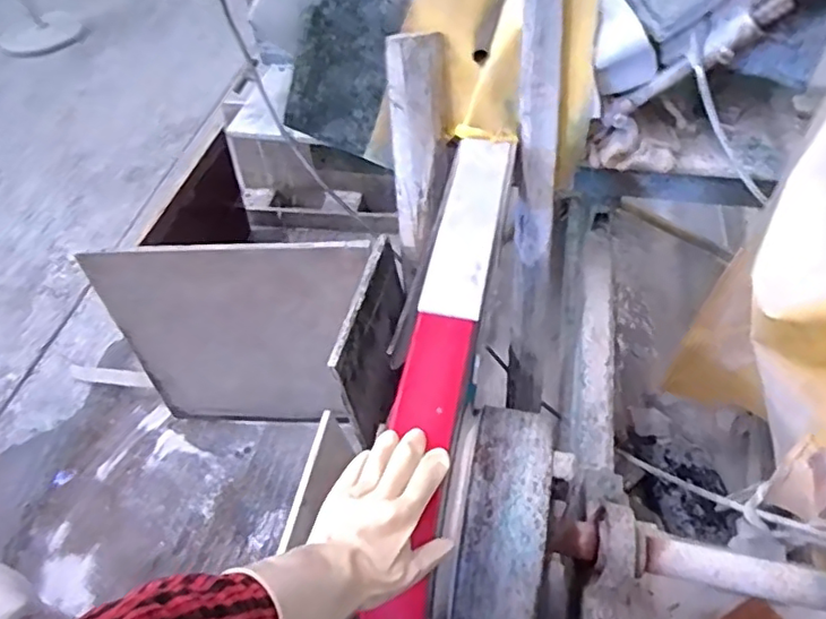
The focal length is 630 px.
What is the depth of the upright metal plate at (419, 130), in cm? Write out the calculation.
Endpoints: (410, 33), (418, 253)
True size ≈ 36.4 cm
Size in pixels = √((418 - 410)² + (253 - 33)²) = 220 px
Distance from the camera = focal length × true size / size in pixels = 630 × 36.4 / 220 = 104.2 cm
